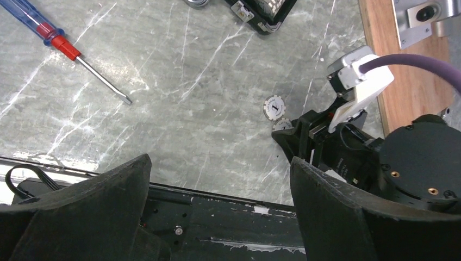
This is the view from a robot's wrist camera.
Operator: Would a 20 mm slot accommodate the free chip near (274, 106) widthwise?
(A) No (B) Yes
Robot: (A)
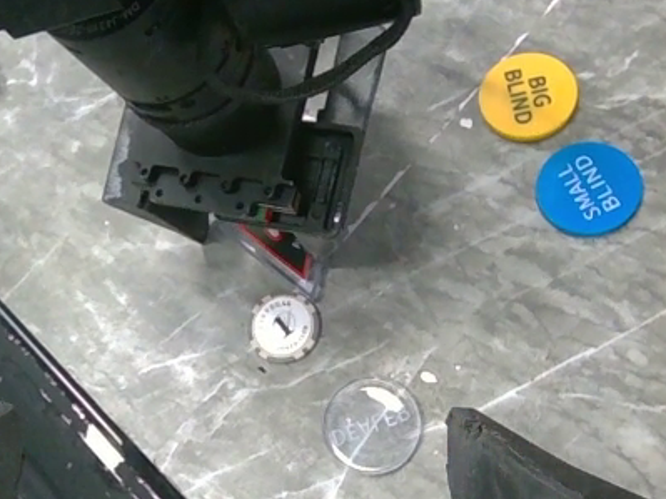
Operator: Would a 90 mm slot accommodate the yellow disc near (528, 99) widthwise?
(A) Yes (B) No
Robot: (A)
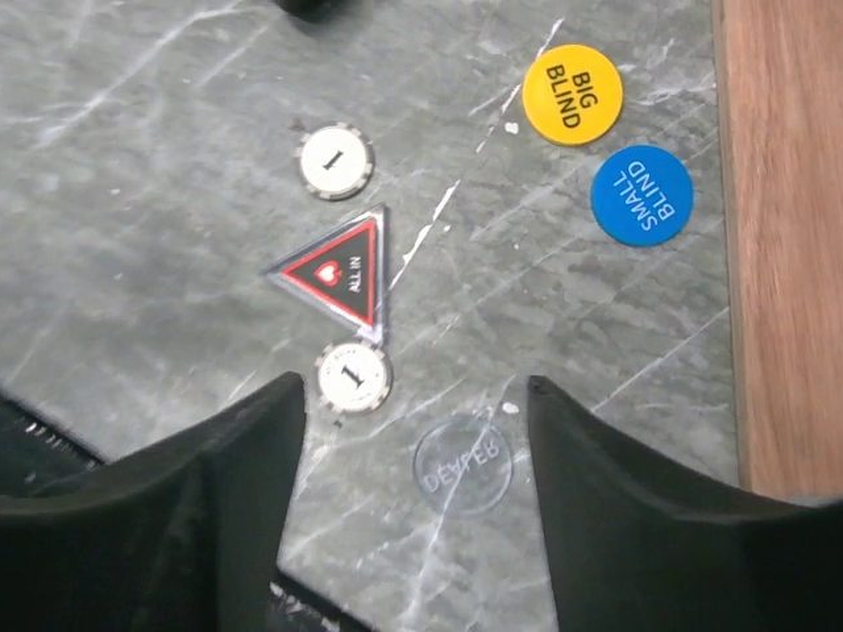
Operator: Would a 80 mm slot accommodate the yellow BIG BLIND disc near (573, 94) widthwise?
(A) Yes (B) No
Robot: (A)
